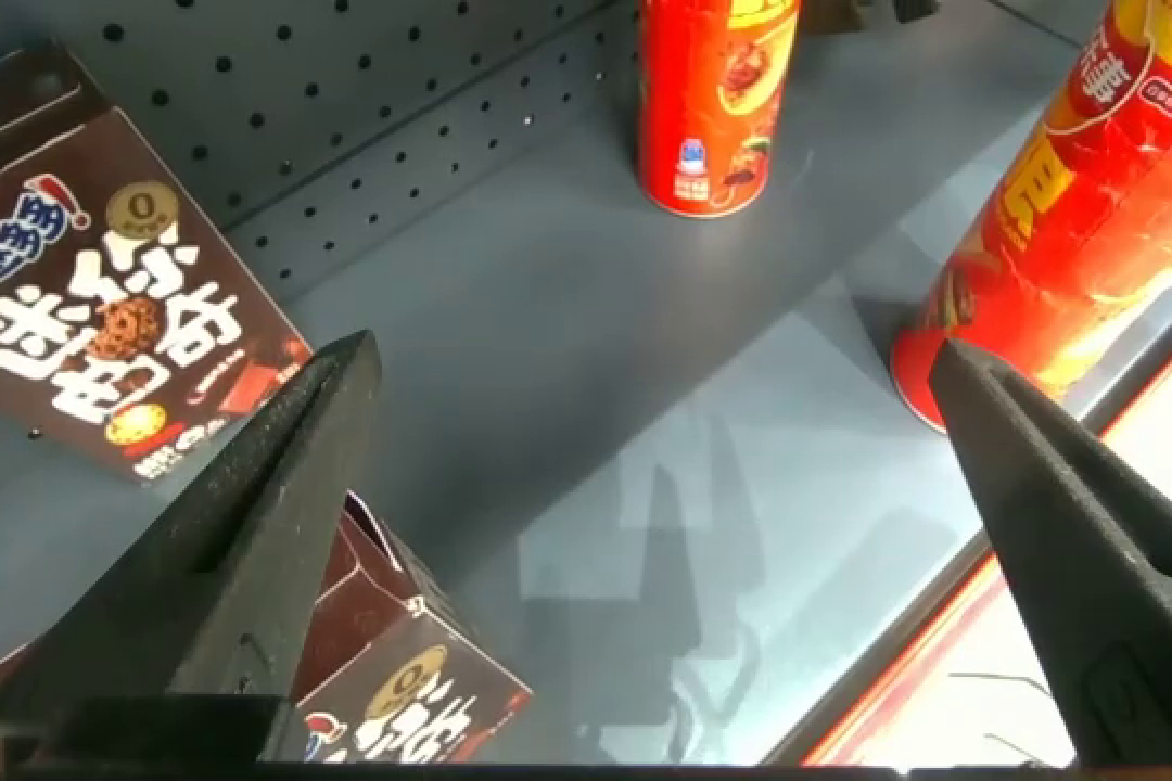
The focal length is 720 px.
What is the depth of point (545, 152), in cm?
38.9
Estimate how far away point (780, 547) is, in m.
0.285
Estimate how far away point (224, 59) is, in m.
0.260
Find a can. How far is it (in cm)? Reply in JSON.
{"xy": [717, 42], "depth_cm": 28.2}
